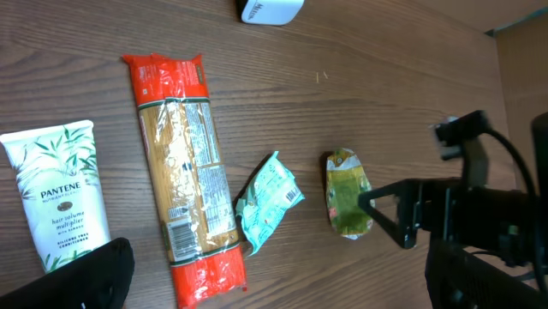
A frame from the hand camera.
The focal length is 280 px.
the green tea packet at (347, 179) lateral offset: 11 cm to the right
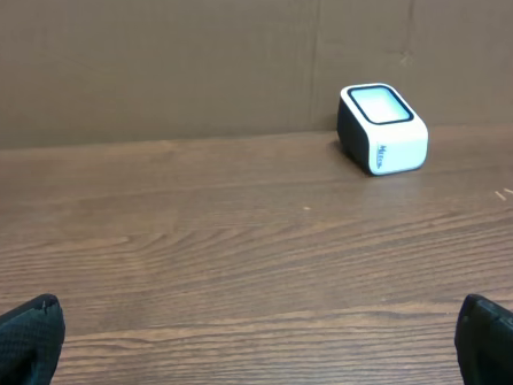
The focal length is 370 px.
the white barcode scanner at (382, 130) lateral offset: 17 cm to the right
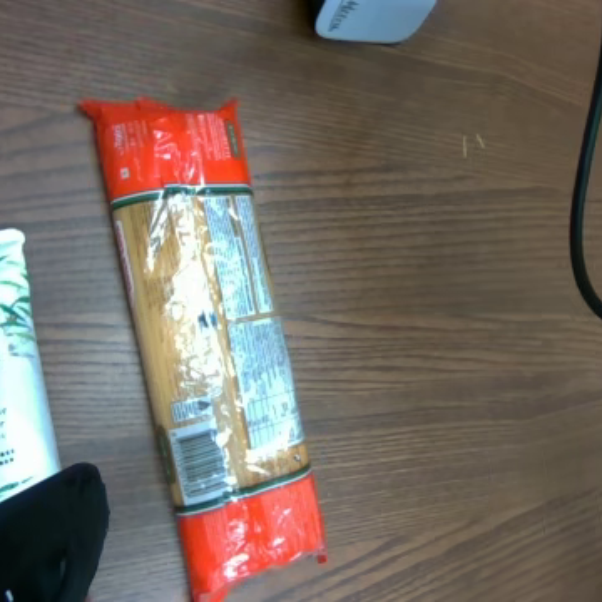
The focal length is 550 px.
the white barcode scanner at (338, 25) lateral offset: 3 cm to the left
